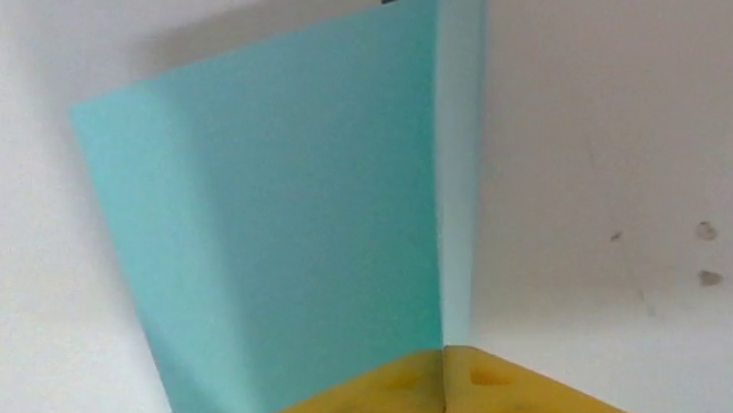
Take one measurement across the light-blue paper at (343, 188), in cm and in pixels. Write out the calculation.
Real size ≈ 8.0 cm
Edge pixels: (128, 279), (479, 131)
Size in the image = √((479 − 128)² + (279 − 131)²) = 381 px
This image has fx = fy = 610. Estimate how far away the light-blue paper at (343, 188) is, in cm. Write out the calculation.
Distance from the camera = focal length × real size ÷ size in the image = 610 × 8.0 ÷ 381 = 12.8 cm
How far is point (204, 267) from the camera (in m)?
0.125
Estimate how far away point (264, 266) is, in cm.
12.4
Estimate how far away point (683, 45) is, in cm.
12.1
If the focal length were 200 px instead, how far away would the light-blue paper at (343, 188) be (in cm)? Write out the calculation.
Distance from the camera = focal length × real size ÷ size in the image = 200 × 8.0 ÷ 381 = 4.2 cm
